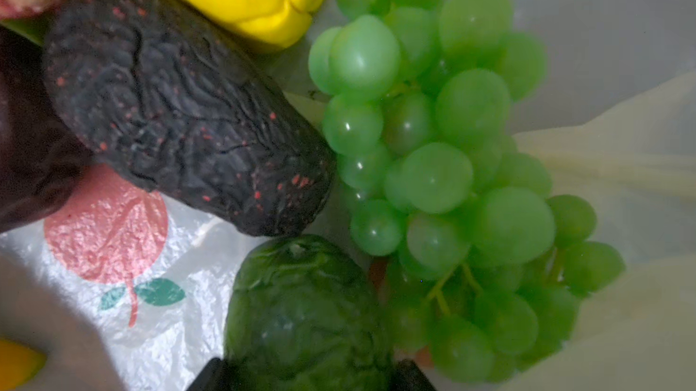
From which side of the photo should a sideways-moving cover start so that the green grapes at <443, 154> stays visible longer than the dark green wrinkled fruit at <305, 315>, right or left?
Left
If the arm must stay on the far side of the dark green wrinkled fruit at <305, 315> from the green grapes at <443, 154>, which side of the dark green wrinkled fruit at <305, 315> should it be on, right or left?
Left
